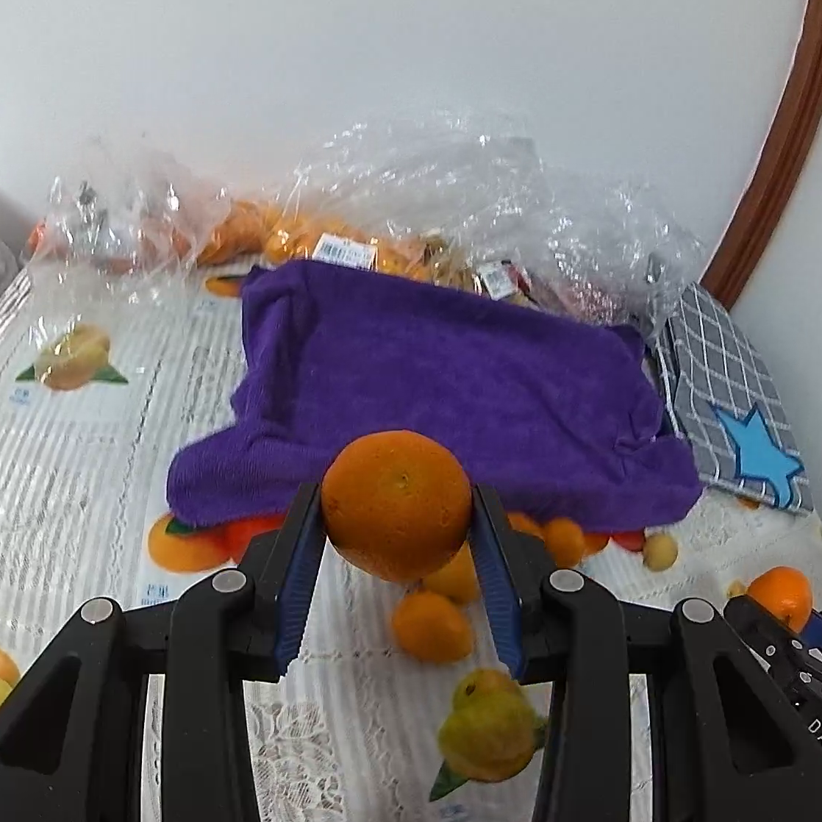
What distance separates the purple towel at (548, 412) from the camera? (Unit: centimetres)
35.6 cm from the camera.
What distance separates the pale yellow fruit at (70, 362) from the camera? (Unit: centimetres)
25.8 cm from the camera.
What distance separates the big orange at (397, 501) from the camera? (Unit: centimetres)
10.4 cm from the camera.
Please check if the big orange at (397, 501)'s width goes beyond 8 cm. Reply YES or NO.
NO
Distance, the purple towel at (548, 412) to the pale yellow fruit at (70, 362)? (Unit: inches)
14.5 in
